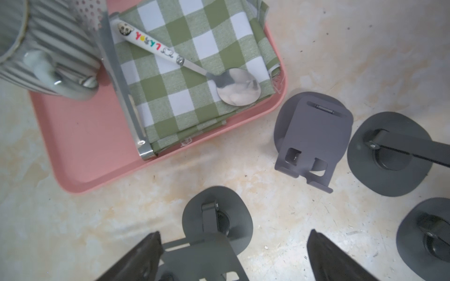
the dark grey metal phone stand at pixel (314, 120) left-right relation to gripper: Right.
fingertip distance (the pink tray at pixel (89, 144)): 21.8 centimetres.
sideways offset of the green checked cloth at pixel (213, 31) from fingertips: 1.9 centimetres left.
Euclidean distance to the spoon from fingertips: 13.5 centimetres.
the dark grey metal phone stand at pixel (314, 120) offset above or below gripper aim (wrist camera): 3.9 centimetres up.
the green checked cloth above/below tool axis (wrist cam): 11.8 centimetres up.
gripper advance needed to reach the dark grey metal phone stand at pixel (314, 120): 9.4 centimetres.
